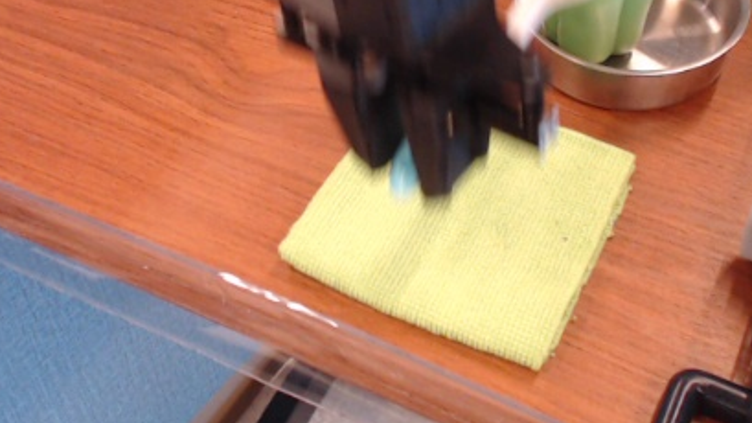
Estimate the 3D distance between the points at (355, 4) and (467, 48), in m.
0.034
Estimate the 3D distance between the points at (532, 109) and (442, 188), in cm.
5.2
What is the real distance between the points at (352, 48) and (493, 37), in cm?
5.0
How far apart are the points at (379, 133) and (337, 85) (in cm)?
2.9
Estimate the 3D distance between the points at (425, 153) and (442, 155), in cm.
0.8
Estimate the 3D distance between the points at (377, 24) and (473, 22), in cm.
2.8
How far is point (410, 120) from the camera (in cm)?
37.6
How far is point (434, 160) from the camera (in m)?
0.335
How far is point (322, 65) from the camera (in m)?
0.340
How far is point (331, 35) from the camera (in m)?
0.343
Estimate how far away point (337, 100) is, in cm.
34.8
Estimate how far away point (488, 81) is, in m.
0.302
